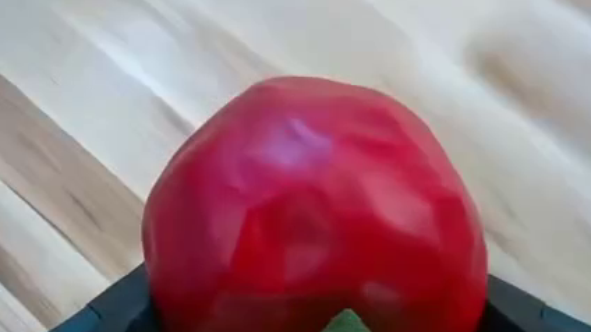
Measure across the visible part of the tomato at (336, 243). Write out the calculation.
Physical span ≈ 5.5 cm
Edge pixels: (150, 281), (475, 216)
Apparent span = √((475 − 150)² + (281 − 216)²) = 331 px
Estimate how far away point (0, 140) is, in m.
0.234
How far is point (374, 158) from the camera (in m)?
0.067
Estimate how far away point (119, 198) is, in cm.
22.1
